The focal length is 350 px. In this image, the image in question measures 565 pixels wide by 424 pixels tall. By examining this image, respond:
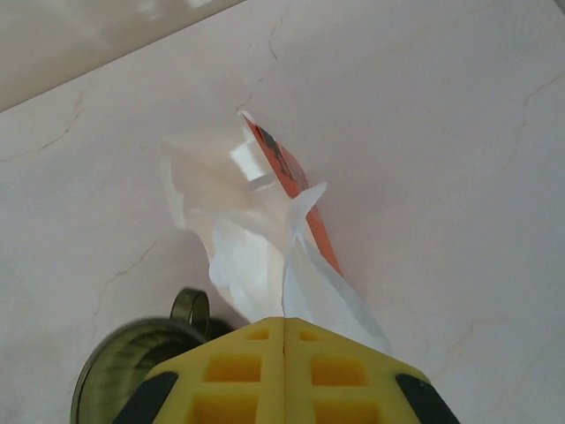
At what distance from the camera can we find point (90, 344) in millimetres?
304

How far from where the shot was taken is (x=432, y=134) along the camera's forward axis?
0.957ft

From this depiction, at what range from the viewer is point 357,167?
0.974 ft

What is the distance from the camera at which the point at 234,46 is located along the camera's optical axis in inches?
13.72

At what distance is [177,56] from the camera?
14.12 inches

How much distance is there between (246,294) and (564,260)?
0.235 m

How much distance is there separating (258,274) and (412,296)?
0.142m

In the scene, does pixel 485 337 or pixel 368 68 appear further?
pixel 368 68

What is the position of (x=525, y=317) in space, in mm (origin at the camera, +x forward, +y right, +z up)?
(248, 177, -76)

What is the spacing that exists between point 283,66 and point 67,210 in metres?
0.255

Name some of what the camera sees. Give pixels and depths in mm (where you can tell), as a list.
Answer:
- torn white-and-orange packet [265, 190]: 306 mm
- thin white coffee filter [331, 287]

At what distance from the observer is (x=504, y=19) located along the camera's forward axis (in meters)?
0.303

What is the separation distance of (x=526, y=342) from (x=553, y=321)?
24 mm

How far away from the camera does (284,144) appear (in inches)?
12.36

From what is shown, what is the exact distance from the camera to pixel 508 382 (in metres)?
0.241

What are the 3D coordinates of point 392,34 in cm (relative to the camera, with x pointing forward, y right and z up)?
(32.0, 10.4, 16.5)

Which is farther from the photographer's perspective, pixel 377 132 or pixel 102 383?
pixel 377 132

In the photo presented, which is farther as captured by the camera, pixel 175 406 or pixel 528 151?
pixel 528 151
